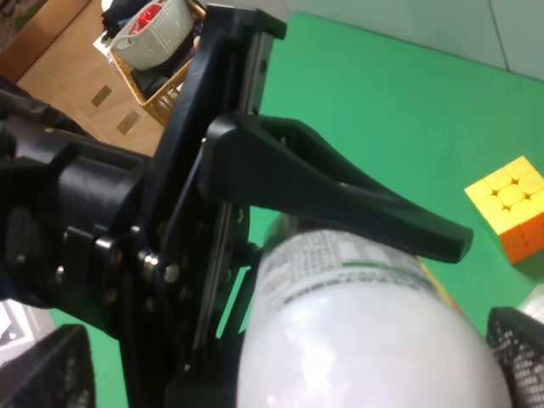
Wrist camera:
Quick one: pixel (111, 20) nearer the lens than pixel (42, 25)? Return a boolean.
True
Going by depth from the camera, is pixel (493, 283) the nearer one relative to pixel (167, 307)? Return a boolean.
False
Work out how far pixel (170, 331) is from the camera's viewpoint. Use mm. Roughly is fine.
169 mm
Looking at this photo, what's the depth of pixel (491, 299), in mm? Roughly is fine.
425 mm
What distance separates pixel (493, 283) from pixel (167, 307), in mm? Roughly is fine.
345 mm
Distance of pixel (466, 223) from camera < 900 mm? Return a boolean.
True
